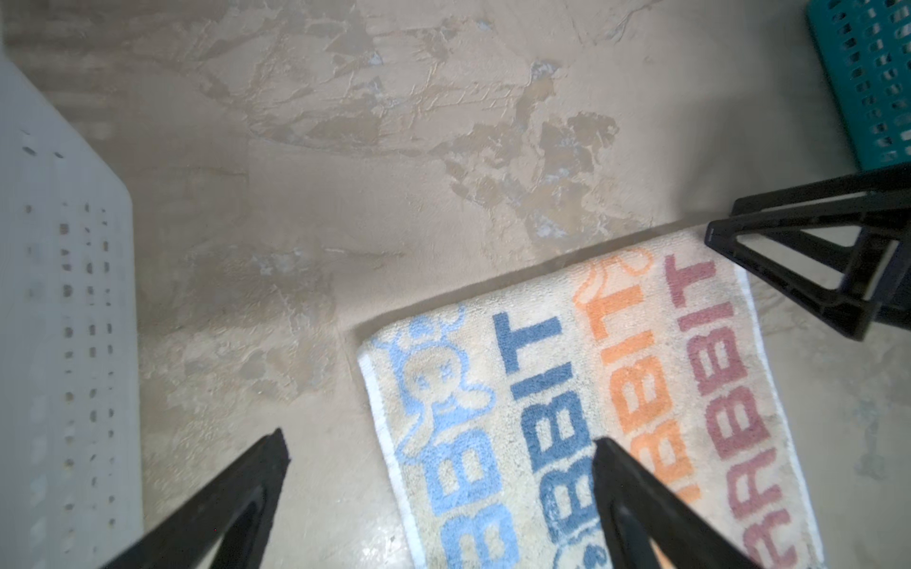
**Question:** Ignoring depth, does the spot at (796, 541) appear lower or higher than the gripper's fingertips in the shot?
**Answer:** Lower

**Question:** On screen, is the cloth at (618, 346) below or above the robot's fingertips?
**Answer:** Above

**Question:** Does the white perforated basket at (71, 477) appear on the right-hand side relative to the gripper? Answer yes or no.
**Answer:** No

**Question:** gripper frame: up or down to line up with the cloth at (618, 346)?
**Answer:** Down

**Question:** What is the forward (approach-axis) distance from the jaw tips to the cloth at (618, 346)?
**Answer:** 10.5 centimeters

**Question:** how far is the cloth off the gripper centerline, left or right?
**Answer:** Right by 12.1 centimeters

